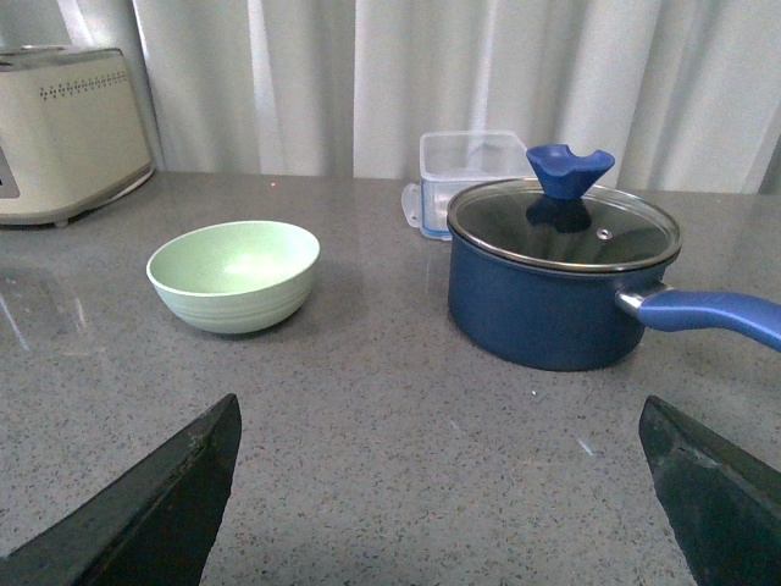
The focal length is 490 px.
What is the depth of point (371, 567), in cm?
22.3
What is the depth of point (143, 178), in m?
0.711
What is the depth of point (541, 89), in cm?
66.3
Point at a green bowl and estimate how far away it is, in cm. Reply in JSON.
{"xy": [234, 277], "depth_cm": 43.2}
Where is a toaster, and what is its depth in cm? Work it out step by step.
Location: (75, 147)
Edge pixels: (76, 48), (76, 214)
Size in pixels = 214 - 48 = 166 px
True size: about 19.4 cm
Depth = focal length * true size / size in pixels = 490 * 19.4 / 166 = 57.3 cm
